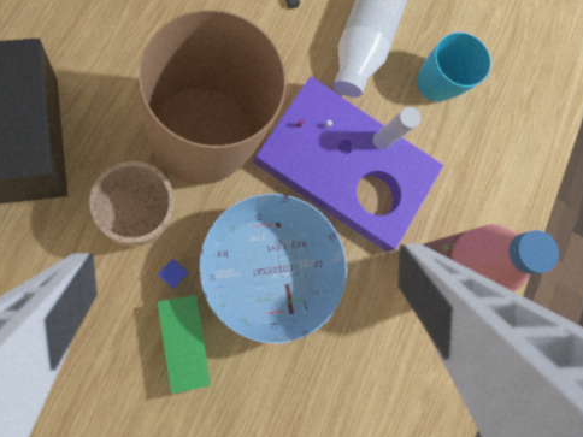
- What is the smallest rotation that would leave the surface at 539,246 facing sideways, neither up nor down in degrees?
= 90
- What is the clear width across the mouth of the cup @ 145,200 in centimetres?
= 6.3
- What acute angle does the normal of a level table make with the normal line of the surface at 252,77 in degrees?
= 88
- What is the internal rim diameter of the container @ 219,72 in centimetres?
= 10.7
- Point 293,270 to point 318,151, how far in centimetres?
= 11.7
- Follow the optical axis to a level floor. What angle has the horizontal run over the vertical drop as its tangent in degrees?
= 16
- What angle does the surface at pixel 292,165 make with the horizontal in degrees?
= 0
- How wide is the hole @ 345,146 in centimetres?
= 1.5
